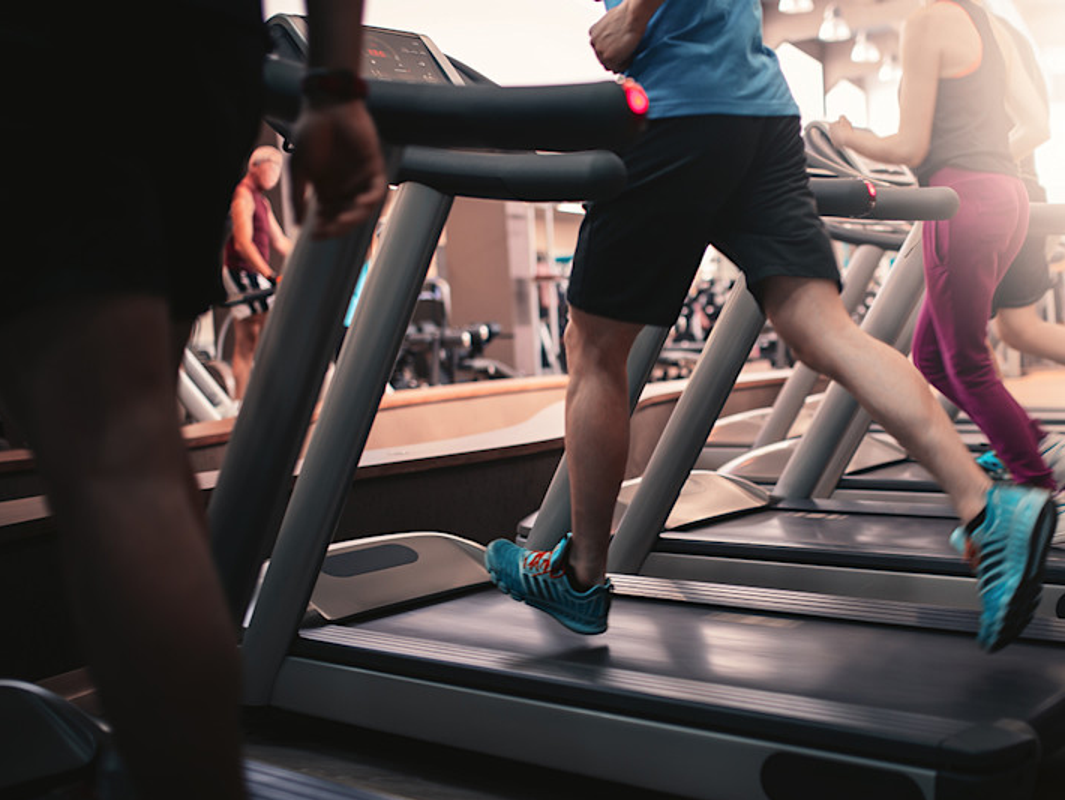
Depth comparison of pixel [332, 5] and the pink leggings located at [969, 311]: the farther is the pink leggings located at [969, 311].
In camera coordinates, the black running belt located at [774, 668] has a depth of 2.84m.
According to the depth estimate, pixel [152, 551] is 1.69m from the camera.
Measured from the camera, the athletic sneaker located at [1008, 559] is 2.71m away.
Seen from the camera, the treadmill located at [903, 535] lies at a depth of 4.08m.
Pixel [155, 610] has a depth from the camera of 1.69m.
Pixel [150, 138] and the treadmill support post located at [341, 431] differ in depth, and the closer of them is pixel [150, 138].
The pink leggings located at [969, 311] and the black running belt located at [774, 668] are 1.21m apart.
